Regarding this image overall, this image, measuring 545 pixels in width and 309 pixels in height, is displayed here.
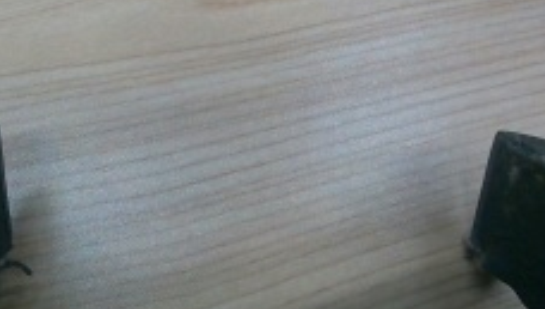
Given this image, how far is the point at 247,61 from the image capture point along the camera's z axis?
12.2 cm

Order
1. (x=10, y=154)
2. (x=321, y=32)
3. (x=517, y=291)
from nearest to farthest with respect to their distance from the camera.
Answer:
1. (x=517, y=291)
2. (x=10, y=154)
3. (x=321, y=32)

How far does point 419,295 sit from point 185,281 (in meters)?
0.046

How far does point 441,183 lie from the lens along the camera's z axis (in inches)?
4.64

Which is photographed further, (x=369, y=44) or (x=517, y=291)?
(x=369, y=44)

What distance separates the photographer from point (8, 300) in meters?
0.094

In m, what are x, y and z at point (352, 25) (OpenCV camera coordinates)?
(0.019, -0.032, 0.131)

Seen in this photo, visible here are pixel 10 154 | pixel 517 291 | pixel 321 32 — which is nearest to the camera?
pixel 517 291

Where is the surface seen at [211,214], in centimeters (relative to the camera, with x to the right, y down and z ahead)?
(-1.3, 1.2, 10.7)

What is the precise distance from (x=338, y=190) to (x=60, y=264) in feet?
0.193

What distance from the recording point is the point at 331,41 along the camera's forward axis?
0.128 m

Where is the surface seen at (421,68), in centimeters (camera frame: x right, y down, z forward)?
(3.5, -2.0, 12.9)

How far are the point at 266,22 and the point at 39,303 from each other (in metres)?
0.081

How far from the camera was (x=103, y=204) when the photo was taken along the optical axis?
0.341 ft

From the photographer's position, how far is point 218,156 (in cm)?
11.2

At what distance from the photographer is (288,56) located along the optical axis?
0.124 m

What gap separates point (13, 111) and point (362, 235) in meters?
0.080

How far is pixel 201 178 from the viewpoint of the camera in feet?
0.359

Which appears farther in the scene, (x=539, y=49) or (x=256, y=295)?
(x=539, y=49)

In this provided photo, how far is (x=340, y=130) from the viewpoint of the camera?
0.119 metres

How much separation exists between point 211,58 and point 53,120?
0.039 meters
